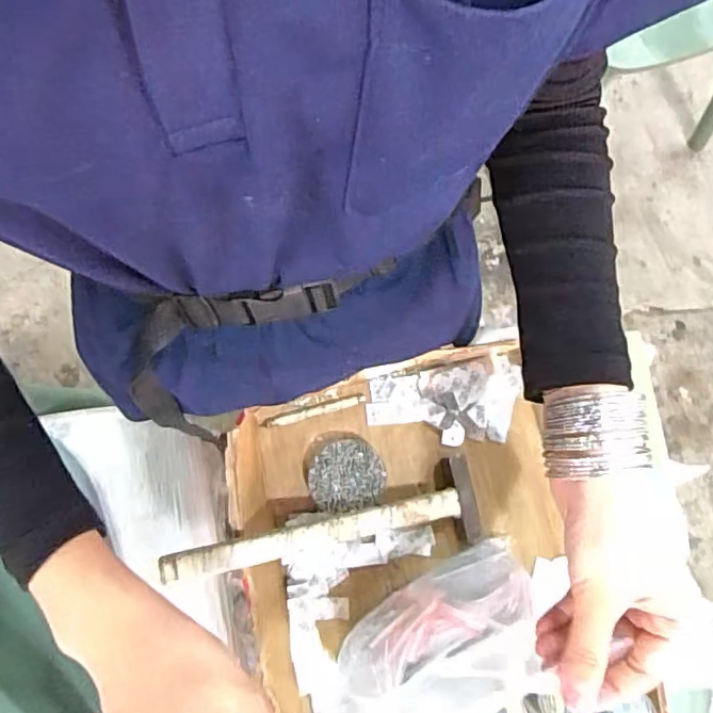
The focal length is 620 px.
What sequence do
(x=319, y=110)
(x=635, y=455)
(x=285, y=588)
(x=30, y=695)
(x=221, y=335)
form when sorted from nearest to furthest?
(x=319, y=110)
(x=635, y=455)
(x=221, y=335)
(x=285, y=588)
(x=30, y=695)

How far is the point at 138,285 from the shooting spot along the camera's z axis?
0.314 metres

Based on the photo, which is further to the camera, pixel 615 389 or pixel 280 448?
pixel 280 448

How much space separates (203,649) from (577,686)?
0.173 m

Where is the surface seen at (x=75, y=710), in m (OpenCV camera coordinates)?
(-0.260, 0.327, 0.575)

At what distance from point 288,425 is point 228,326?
0.165 metres

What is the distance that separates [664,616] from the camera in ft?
0.974

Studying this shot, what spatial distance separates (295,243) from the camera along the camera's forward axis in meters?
0.272

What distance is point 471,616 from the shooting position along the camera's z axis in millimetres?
392

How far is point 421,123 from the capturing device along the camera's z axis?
0.656 ft

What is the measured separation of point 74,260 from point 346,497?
27.7 centimetres

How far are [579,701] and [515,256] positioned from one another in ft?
0.772

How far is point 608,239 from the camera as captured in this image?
341 mm

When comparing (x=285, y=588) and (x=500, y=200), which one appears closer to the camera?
(x=500, y=200)

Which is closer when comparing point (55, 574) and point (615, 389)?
point (55, 574)

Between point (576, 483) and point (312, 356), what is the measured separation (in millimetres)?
167

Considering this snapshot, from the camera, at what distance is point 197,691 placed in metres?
0.263

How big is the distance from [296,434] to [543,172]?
0.270 m

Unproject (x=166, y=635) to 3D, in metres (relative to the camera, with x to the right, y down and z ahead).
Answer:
(-0.083, 0.122, 0.272)

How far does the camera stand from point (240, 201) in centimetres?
23.1

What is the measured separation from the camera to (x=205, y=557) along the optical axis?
1.349ft

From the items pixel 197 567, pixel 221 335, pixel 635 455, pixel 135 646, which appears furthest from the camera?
pixel 197 567

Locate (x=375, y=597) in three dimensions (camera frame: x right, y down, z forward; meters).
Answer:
(0.015, 0.185, 0.476)
